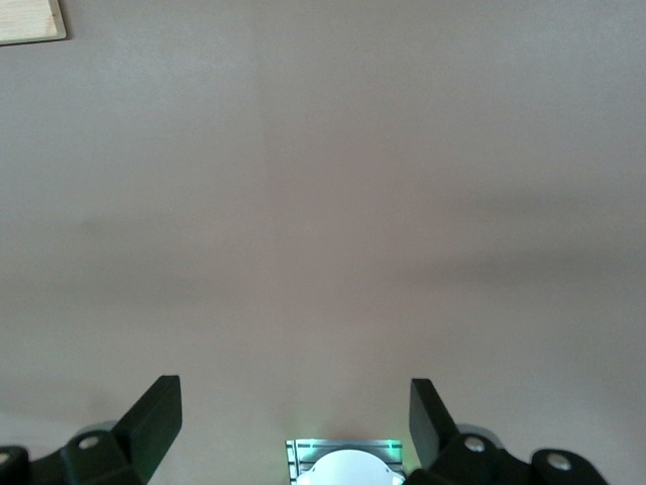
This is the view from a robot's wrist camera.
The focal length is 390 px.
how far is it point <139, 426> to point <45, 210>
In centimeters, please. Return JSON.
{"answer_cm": 56.1}

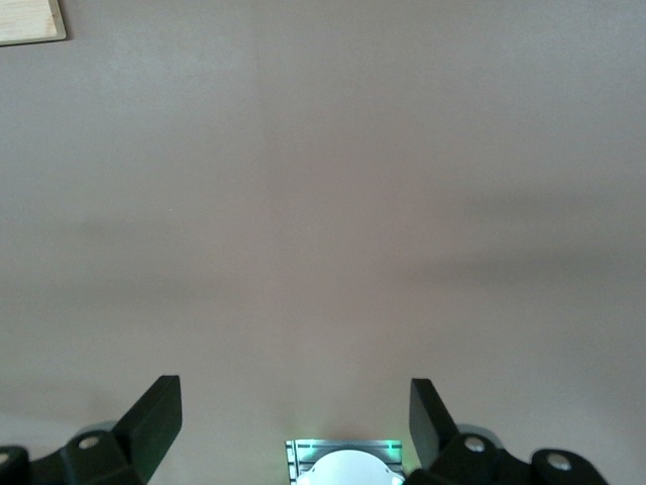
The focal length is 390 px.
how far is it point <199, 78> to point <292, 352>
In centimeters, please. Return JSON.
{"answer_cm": 40.4}

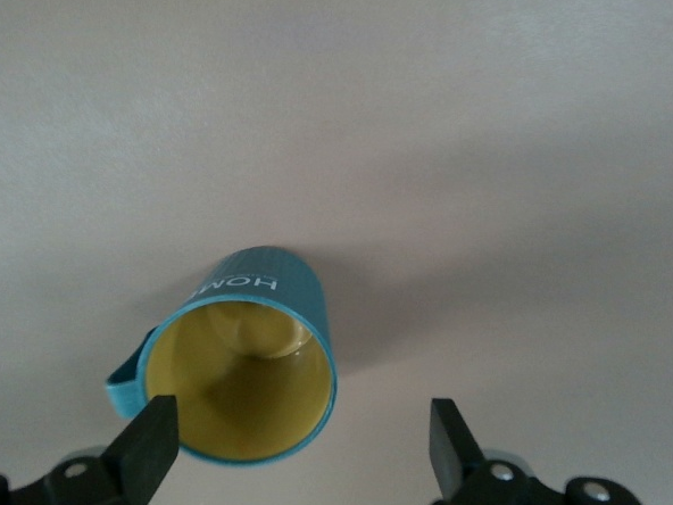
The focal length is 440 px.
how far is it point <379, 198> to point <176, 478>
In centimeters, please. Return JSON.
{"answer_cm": 23.6}

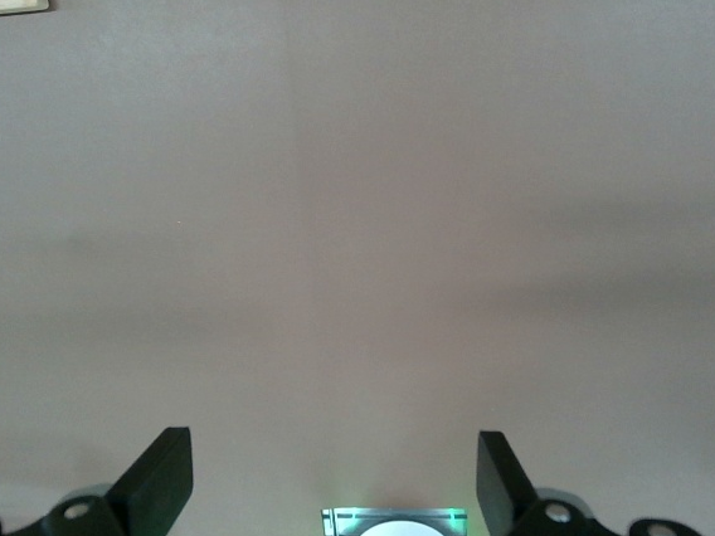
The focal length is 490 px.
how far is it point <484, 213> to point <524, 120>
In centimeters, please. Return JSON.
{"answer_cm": 10.1}

